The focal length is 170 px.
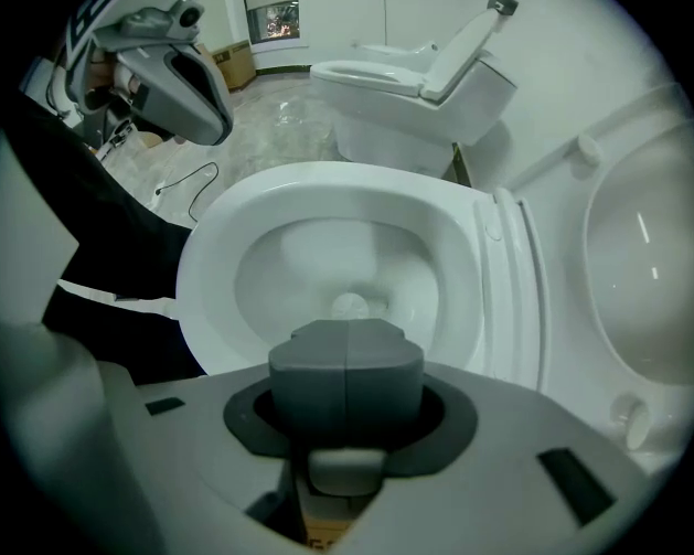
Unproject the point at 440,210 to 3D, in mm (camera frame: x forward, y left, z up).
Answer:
(219, -140, 100)

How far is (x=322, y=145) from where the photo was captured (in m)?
0.789

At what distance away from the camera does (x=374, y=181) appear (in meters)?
0.215

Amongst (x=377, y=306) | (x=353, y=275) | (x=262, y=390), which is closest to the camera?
(x=262, y=390)

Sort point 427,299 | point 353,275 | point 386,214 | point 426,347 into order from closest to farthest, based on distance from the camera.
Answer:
point 386,214 < point 426,347 < point 427,299 < point 353,275

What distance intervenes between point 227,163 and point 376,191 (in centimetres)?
104.5

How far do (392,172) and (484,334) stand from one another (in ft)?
0.862

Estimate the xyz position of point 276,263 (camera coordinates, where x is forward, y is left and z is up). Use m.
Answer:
(0.322, 0.143, 0.029)

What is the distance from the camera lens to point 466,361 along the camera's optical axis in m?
0.171

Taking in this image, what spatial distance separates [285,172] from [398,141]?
2.192 feet

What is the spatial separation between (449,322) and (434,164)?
0.783 m

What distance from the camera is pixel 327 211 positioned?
0.250 m

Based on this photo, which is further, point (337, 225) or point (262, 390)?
point (337, 225)

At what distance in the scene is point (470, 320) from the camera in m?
0.199

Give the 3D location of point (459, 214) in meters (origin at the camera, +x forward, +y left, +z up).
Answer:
(0.215, -0.170, 0.095)

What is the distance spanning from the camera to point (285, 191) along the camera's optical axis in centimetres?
20.6

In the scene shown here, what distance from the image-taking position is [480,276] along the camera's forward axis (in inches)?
7.77

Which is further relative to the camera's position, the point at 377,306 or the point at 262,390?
the point at 377,306

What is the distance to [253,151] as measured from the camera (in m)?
0.758

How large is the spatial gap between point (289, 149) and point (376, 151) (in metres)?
0.492

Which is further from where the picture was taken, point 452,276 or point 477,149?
point 477,149

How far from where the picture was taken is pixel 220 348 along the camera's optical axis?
16.0cm

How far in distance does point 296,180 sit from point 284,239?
0.137 m
